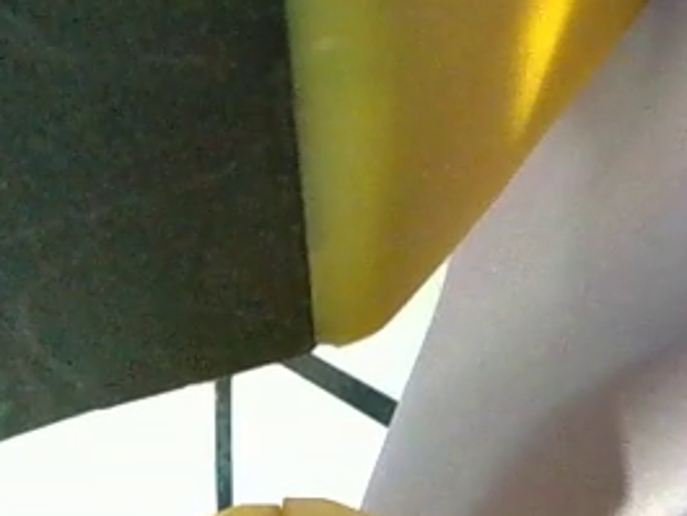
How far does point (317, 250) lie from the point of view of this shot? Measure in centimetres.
Approximately 6 centimetres.
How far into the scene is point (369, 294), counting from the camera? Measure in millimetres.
It's roughly 69 millimetres from the lens.
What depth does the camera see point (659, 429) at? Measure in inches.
It's roughly 4 inches from the lens.
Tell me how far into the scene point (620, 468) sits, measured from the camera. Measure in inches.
Estimated at 4 inches.
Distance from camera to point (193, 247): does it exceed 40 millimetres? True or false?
true
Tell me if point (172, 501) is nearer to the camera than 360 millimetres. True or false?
true
